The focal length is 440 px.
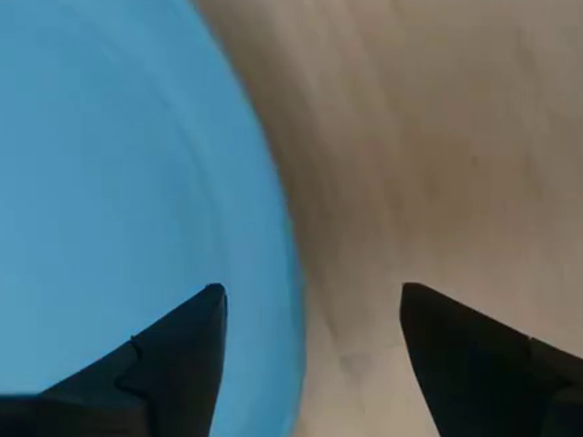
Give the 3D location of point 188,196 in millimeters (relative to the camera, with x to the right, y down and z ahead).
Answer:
(-33, -7, 142)

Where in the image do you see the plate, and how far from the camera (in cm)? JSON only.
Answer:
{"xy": [19, 186], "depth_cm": 15.0}

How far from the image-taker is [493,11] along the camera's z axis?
116 millimetres

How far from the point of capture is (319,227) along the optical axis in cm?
13.8

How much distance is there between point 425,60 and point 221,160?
0.215ft

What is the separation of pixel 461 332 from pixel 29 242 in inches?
5.79

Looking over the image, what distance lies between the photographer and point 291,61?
127mm

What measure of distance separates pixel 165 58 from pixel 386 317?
106 millimetres

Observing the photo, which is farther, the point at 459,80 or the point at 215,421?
the point at 215,421

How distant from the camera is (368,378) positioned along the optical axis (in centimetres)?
14.8

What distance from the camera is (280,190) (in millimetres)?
137

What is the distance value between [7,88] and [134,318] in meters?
0.088

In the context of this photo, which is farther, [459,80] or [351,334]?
[351,334]

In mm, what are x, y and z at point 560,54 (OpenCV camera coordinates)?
(70, -43, 117)

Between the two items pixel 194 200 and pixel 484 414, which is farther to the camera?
pixel 194 200

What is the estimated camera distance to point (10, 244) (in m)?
0.156

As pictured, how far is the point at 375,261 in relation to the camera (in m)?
0.138

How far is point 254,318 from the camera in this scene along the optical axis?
149 mm
